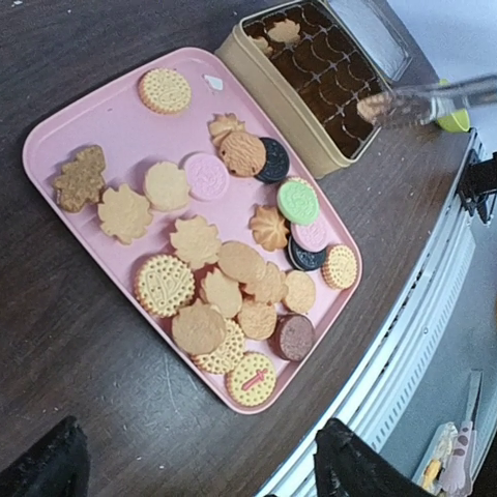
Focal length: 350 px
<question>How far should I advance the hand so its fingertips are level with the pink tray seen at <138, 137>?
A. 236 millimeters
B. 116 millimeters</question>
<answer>A</answer>
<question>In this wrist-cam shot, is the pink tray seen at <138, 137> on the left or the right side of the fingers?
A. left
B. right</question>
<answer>A</answer>
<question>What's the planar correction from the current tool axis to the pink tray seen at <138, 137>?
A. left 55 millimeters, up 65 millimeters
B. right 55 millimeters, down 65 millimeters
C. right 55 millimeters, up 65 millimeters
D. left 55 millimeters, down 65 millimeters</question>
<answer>A</answer>
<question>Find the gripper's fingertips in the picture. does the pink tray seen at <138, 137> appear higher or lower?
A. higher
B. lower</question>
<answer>A</answer>
